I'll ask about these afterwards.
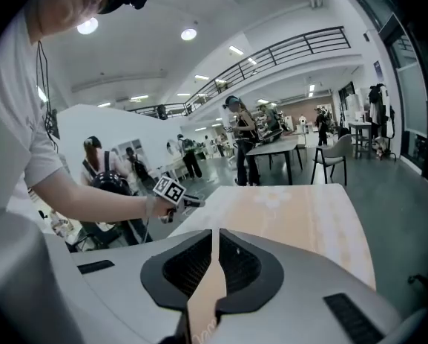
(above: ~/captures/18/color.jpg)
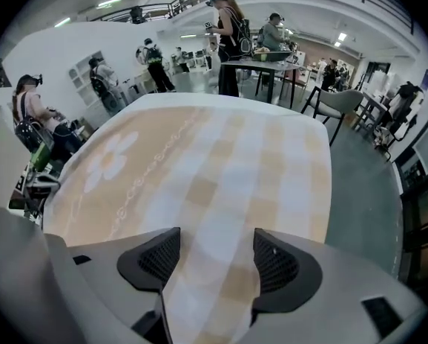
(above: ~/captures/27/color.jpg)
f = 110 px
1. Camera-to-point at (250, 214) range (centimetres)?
approximately 11 cm
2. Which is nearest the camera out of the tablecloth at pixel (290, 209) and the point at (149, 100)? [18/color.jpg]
the tablecloth at pixel (290, 209)
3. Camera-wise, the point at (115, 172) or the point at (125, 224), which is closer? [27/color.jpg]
the point at (125, 224)
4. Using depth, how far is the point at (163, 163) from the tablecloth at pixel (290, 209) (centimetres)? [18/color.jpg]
approximately 368 cm
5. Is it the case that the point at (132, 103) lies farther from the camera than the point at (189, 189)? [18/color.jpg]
yes
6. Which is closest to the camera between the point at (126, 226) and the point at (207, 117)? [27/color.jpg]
the point at (126, 226)
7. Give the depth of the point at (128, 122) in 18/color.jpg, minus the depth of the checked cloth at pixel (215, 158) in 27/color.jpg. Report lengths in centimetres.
251 cm
